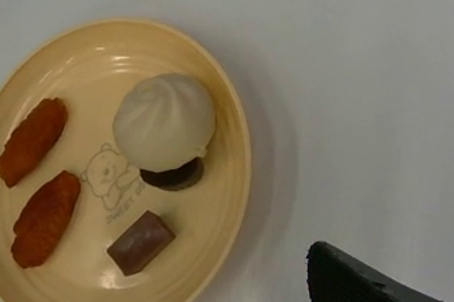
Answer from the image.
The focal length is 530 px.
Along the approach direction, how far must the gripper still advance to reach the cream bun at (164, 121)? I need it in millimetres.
120 mm

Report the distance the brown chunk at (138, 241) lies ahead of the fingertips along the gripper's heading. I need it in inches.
3.3 in

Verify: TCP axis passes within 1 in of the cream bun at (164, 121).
No

